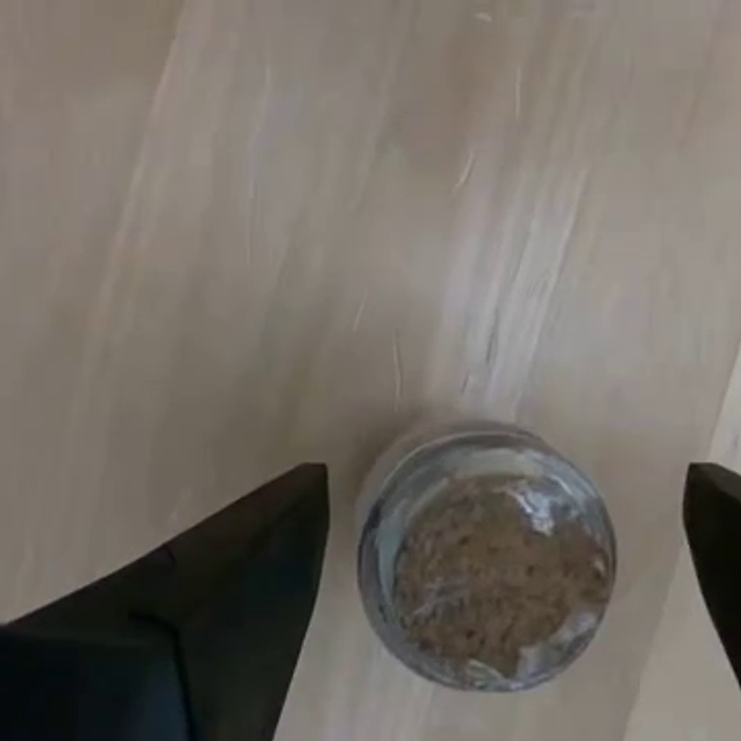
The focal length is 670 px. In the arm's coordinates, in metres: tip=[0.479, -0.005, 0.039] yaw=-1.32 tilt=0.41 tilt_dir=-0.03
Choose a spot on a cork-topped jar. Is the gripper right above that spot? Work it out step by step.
Cork-topped jar: at (486, 537)
Spot straight below the gripper: (507, 488)
Error right in the image ≈ -0.007 m
Error up in the image ≈ -0.004 m
Image right, in the arm's axes = (cos(yaw), sin(yaw)) = (cos(-1.32), sin(-1.32)) = (0.248, -0.969)
Image up, in the arm's axes = (-sin(yaw), cos(yaw)) = (0.969, 0.248)
Move = error right × image right + error up × image up = -0.007 × (0.248, -0.969) + (-0.004) × (0.969, 0.248) = (-0.006, 0.006) m
Target = tip + move = (0.479, -0.005) + (-0.006, 0.006) = (0.473, 0.001) m
Length of the move = √((-0.006)² + 0.006²) = 0.008 m
Lined up (within 0.02 m)? 0.008 < 0.02, so yes
